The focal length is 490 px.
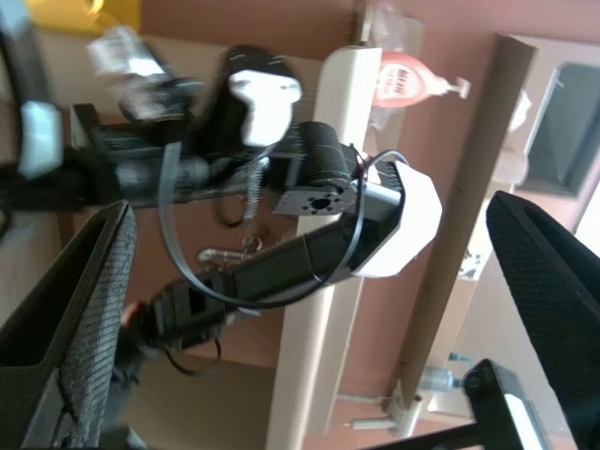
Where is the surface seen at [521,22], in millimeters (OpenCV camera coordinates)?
(449, -414, 1044)

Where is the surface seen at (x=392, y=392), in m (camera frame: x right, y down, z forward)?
(0.280, 0.517, 1.529)

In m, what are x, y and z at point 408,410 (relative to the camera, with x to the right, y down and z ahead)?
(0.307, 0.532, 1.419)

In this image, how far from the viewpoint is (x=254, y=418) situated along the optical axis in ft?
4.56

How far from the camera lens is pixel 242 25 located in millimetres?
1073

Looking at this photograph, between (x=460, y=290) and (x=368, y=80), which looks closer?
(x=368, y=80)

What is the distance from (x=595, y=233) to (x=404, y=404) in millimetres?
688

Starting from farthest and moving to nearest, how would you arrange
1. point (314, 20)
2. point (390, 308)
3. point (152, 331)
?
point (390, 308) → point (314, 20) → point (152, 331)

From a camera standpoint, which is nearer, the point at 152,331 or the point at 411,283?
the point at 152,331

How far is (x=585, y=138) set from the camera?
1171 mm

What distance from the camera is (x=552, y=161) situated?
47.37 inches

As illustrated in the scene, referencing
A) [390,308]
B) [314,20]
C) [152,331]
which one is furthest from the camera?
[390,308]

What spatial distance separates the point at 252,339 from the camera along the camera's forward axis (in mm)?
1431

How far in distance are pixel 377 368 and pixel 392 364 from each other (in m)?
0.04

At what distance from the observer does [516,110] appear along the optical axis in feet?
3.29

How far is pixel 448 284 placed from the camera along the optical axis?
123.7 centimetres

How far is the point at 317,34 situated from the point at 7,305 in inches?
39.11

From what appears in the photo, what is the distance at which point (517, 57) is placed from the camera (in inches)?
39.53

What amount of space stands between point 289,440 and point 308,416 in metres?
0.07

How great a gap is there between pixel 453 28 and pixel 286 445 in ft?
3.06

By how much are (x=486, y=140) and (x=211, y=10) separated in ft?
2.15

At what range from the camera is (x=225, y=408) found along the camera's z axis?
55.25 inches
